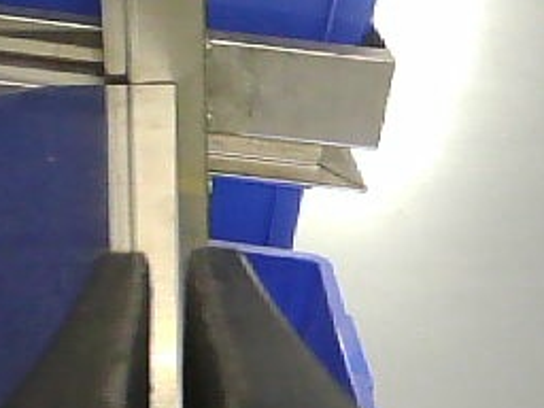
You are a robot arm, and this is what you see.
Which is further into the scene, point (502, 47) or point (268, 243)?
point (502, 47)

How far does point (502, 47) sit from point (209, 366)? (Unit: cm) Number only.
301.8

i need the depth for point (209, 366)
(Unit: cm) Number only.
9.5

